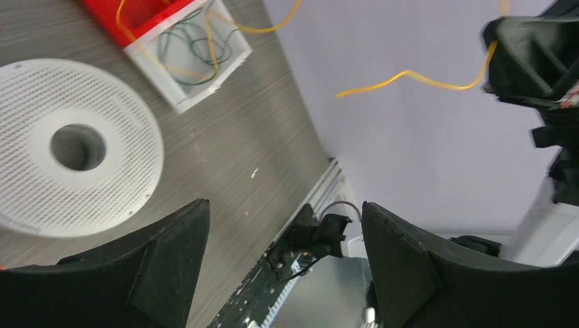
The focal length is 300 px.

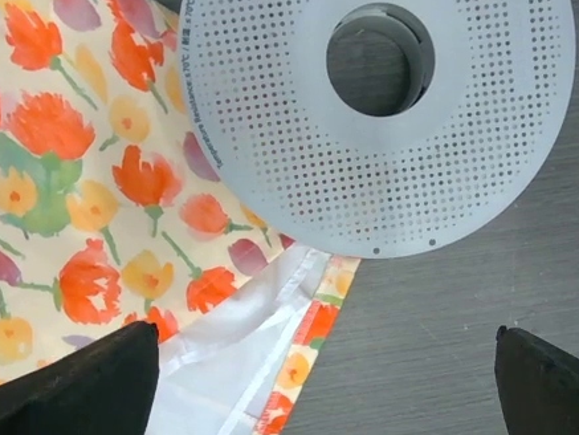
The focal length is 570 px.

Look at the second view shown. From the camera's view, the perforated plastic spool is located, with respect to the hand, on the right.
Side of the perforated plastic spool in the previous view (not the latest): left.
